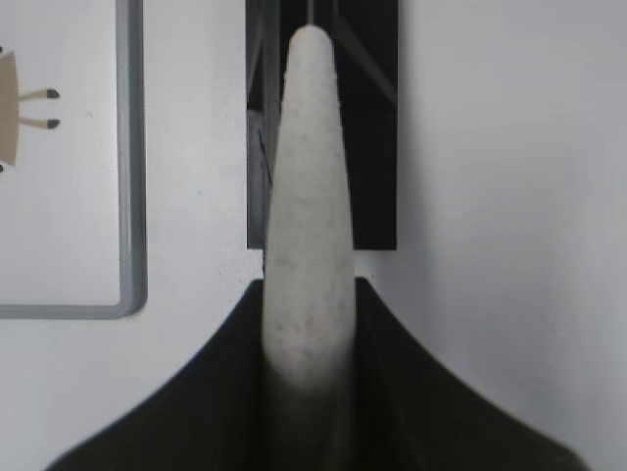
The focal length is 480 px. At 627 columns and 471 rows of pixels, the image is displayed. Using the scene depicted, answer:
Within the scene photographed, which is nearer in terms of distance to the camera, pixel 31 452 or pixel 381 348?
pixel 381 348

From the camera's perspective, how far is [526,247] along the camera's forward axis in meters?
0.253

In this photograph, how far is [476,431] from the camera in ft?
0.204

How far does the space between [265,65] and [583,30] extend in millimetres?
196

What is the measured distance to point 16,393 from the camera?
27.4 cm

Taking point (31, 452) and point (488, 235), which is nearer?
point (488, 235)

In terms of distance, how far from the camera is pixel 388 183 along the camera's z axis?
25.1 cm

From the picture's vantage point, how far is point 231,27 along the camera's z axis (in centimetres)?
25.5

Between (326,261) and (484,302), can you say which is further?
(484,302)

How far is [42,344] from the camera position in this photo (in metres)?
0.271

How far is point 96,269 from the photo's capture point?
262mm

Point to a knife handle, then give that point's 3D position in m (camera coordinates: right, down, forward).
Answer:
(309, 196), at (-0.001, -0.004, 0.096)

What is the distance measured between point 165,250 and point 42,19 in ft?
0.450

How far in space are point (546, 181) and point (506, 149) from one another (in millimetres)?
26

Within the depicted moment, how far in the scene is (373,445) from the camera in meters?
0.079

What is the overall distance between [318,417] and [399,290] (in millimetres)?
180

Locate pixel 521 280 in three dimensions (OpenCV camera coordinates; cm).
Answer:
(10.8, 3.3, 25.4)

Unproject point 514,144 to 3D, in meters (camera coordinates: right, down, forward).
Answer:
(0.103, -0.037, 0.250)
